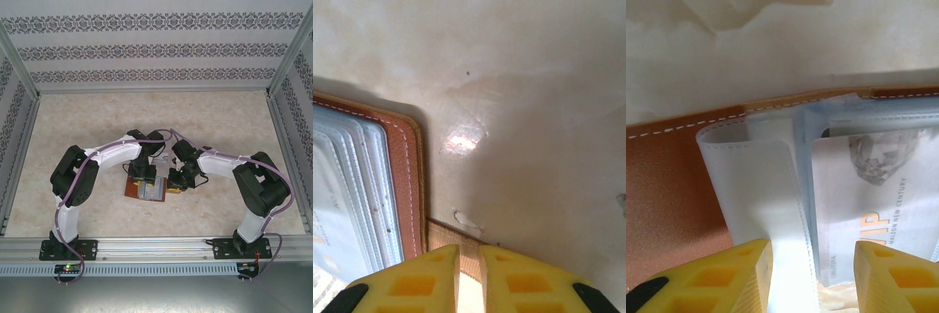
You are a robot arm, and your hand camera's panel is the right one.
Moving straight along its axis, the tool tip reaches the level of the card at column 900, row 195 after 1.3 centimetres.
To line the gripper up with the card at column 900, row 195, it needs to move 3.4 centimetres to the right.
